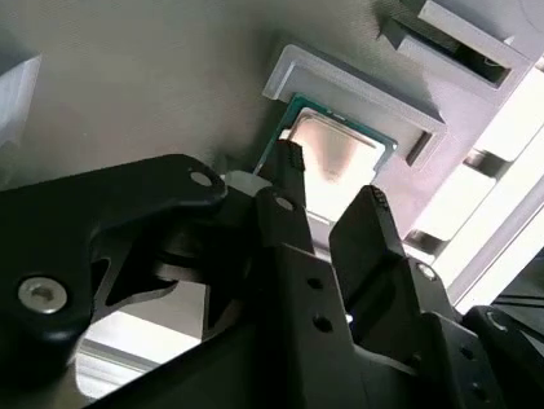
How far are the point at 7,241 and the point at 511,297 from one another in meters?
1.238

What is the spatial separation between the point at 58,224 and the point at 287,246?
0.040 m

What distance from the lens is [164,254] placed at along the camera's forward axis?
0.106m

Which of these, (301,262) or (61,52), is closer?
(301,262)

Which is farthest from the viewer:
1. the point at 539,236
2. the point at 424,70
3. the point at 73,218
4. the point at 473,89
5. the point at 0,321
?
the point at 539,236

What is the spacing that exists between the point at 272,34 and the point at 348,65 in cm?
2.6

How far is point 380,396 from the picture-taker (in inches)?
3.15

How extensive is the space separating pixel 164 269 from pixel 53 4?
0.099 metres

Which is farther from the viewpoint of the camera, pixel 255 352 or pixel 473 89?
pixel 473 89

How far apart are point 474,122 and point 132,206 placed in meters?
0.125

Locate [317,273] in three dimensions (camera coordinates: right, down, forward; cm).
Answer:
(0.8, 1.3, 9.4)

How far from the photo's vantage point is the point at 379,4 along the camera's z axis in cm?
15.4

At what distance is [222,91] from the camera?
16.9cm

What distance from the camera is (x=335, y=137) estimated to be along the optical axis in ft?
0.529

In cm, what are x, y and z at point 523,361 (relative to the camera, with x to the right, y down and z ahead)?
(5.1, 3.2, 10.1)

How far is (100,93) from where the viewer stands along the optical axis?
0.171m

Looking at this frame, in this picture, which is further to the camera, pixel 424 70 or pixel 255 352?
pixel 424 70

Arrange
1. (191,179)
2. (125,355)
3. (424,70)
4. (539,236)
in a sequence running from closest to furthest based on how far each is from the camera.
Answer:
(191,179) < (424,70) < (539,236) < (125,355)

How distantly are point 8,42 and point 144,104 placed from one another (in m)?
0.045

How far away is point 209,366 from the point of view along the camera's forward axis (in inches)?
2.90

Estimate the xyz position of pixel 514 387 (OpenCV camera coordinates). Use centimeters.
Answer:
(4.8, 3.6, 9.8)

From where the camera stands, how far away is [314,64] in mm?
151

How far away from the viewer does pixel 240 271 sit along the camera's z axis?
10.9 centimetres
